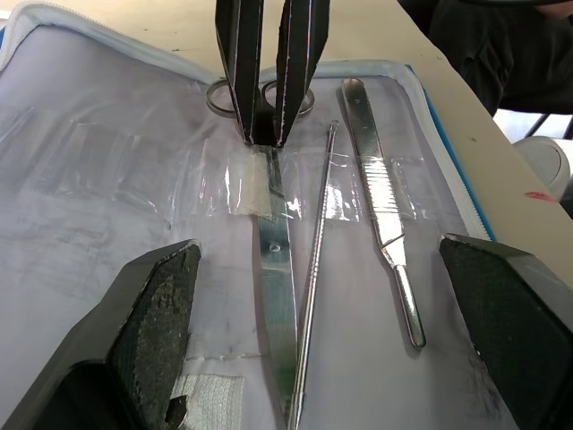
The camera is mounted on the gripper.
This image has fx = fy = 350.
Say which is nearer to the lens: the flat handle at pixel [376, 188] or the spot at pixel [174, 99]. the flat handle at pixel [376, 188]
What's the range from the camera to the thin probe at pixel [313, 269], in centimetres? 9.9 centimetres
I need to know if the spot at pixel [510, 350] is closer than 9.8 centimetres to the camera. yes
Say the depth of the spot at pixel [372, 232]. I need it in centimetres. 10.8 centimetres
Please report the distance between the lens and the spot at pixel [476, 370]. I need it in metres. 0.080 metres
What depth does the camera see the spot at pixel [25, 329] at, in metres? 0.077 metres
